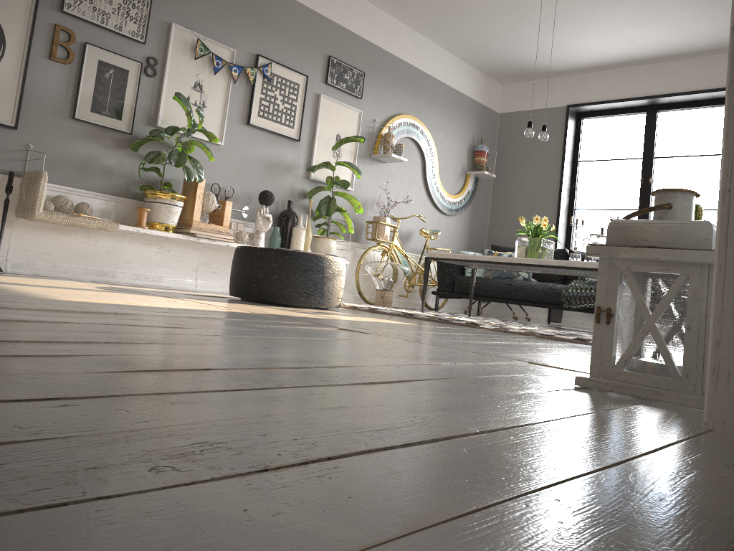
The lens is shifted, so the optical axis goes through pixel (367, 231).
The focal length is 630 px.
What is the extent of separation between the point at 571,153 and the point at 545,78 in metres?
1.01

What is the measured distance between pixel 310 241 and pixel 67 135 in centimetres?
212

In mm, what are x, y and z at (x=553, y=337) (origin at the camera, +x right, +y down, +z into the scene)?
(1049, 592, 3564)

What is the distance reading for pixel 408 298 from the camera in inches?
274

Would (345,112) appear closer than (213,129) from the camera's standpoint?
No

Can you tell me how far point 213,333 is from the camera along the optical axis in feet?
5.52

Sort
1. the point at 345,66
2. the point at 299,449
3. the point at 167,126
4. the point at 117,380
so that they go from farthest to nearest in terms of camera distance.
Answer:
the point at 345,66, the point at 167,126, the point at 117,380, the point at 299,449

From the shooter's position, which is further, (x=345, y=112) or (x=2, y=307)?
(x=345, y=112)

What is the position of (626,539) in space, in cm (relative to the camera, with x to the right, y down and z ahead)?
(20, 23, 48)

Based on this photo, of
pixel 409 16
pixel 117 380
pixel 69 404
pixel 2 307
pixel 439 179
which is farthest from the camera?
pixel 439 179

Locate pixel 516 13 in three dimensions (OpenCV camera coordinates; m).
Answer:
(1.47, -2.14, 6.23)

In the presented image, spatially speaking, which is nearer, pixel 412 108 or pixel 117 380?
pixel 117 380

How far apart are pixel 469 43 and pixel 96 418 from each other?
22.9 ft

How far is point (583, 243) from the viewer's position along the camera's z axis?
3931 cm

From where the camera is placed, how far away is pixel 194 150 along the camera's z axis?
16.1ft

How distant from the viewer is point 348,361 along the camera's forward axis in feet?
4.55

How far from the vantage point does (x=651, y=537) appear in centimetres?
49

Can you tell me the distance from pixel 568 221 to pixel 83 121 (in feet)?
18.2

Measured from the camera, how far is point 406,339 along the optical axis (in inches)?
88.1

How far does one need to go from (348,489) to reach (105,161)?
433 centimetres

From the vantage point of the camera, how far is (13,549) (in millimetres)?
348

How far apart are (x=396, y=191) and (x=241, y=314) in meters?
4.33

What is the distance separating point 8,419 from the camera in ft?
2.01
